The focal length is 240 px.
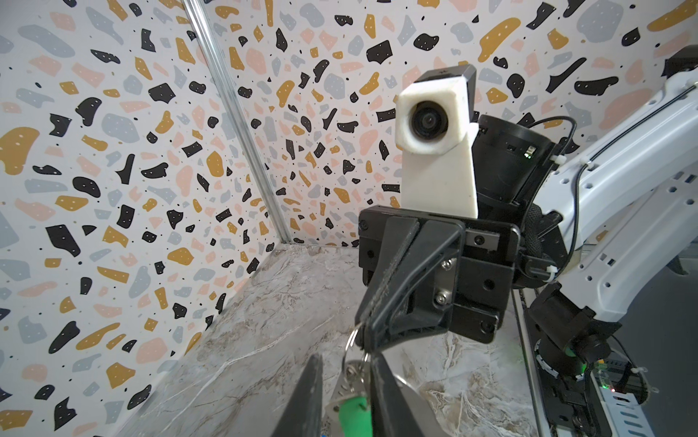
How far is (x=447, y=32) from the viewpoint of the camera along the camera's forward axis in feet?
1.609

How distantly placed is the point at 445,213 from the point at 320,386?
132 mm

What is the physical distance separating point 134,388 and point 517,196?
77.0cm

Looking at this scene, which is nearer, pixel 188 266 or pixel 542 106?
pixel 542 106

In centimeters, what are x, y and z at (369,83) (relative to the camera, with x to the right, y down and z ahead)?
(6.0, -32.9, 58.7)

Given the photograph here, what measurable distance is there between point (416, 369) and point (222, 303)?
56.6 centimetres

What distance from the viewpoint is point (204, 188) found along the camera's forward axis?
671 millimetres

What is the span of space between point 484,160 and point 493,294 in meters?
0.102

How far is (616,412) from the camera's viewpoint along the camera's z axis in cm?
35.5

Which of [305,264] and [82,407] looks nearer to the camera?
[82,407]

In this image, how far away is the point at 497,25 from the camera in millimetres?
460

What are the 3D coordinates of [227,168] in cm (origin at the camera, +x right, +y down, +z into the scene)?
(-35.2, -17.3, 73.4)

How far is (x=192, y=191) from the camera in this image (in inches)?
25.21

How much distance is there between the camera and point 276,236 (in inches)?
36.77

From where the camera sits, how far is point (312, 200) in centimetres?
83.6

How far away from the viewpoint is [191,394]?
519mm

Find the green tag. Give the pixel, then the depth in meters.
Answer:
(353, 414), 0.096 meters

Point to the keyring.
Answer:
(349, 342)

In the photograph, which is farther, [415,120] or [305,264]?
[305,264]
